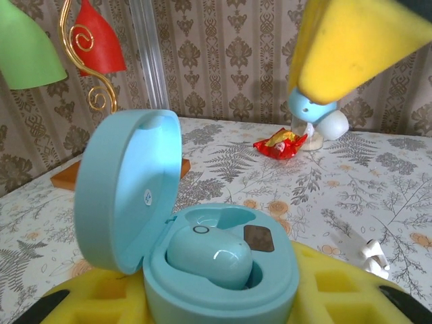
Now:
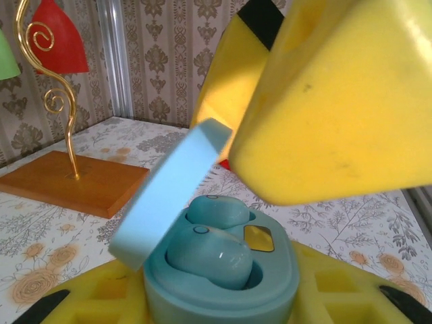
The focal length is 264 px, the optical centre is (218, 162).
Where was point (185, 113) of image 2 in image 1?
[220, 105]
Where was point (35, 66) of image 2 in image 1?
[78, 66]
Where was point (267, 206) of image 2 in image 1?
[312, 190]
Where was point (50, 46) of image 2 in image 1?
[91, 47]
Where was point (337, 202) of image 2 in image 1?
[391, 183]
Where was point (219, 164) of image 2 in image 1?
[258, 151]
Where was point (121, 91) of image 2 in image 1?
[157, 90]
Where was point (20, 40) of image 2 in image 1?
[65, 44]
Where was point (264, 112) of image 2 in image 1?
moved
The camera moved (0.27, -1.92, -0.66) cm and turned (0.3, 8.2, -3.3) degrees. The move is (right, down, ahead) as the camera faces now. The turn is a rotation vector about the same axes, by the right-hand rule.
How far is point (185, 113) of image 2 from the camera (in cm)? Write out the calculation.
Same point in image 1: (220, 105)
Lens distortion: small
Corrected for the turn = (220, 105) rotated by (-0.3, -8.2, 3.3) degrees = (185, 105)
Disparity in y = 105 - 113 = -8 px, too small to triangulate
Estimated depth ~ 73.8 cm
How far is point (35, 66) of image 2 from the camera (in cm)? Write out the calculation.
Same point in image 1: (78, 66)
Lens distortion: small
Corrected for the turn = (78, 66) rotated by (-0.3, -8.2, 3.3) degrees = (32, 49)
Disparity in y = 49 - 66 = -17 px
Pixels from centre = 49 - 162 = -113 px
Depth = (focal length * move down - pixels from centre * move ahead) / disparity = (264 * (-1.92) - (-113) * (-0.66)) / (-17) = (-506.88 - 74.58) / (-17) = -581.46 / (-17) = 34.2 cm
